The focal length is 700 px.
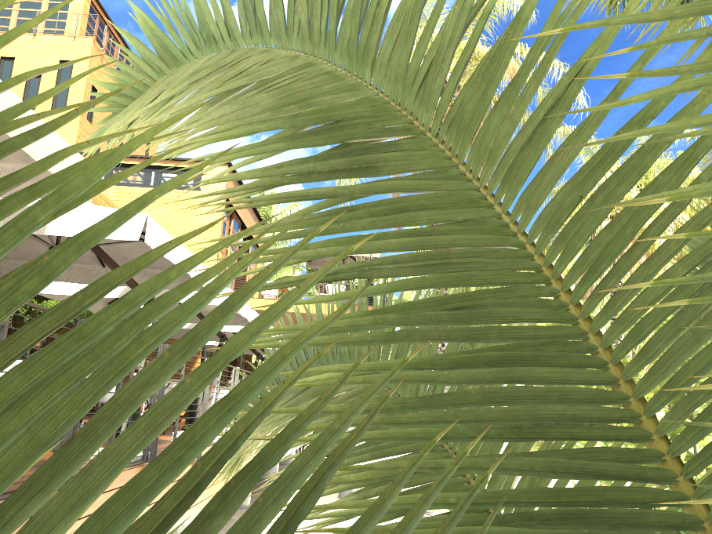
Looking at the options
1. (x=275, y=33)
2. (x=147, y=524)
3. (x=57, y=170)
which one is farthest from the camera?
(x=57, y=170)

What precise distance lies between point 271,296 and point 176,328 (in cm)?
2110

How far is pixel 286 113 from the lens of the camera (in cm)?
102

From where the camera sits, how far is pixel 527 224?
0.76 m

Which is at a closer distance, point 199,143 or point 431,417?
point 431,417

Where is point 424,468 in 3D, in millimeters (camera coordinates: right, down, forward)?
(53, 154, 536)

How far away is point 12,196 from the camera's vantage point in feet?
1.62

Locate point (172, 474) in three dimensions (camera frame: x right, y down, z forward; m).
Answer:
(-0.10, 0.11, 0.38)

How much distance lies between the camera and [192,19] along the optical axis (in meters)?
1.63

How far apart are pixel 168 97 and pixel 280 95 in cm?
39

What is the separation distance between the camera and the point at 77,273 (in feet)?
24.7

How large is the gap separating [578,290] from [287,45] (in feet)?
2.64

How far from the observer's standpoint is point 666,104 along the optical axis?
72 centimetres

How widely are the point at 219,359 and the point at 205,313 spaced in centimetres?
1068

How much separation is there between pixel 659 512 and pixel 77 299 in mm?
462

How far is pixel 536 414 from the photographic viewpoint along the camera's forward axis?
60 cm

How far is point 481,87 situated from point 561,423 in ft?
1.45

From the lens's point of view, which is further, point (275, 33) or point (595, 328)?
point (275, 33)

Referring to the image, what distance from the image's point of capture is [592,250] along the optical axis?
701 millimetres

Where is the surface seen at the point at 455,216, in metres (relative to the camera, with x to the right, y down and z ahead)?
(0.11, -0.06, 0.78)

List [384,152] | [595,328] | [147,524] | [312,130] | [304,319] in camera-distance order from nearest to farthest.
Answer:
[147,524], [595,328], [384,152], [312,130], [304,319]

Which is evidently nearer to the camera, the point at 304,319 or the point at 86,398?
the point at 86,398

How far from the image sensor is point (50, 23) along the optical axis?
31042 millimetres
